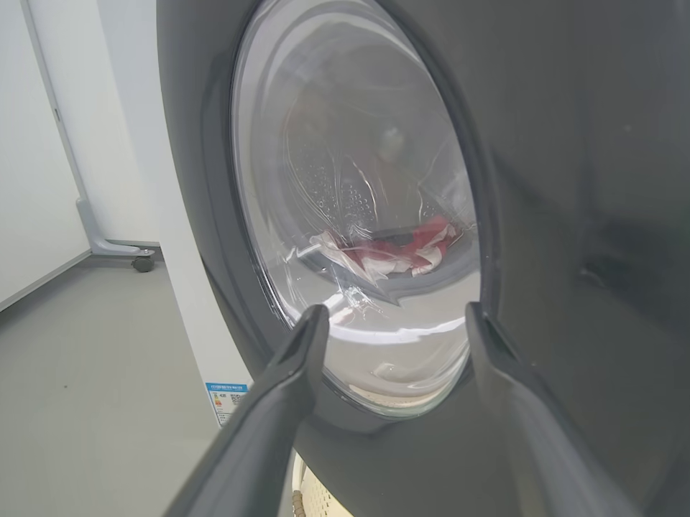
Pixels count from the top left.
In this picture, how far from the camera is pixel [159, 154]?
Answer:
36.2cm
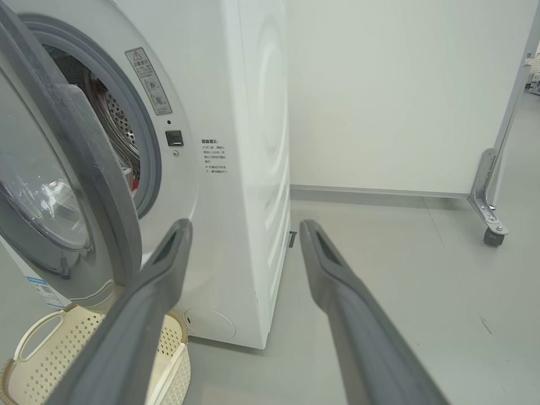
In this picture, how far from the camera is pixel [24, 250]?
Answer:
43.1cm
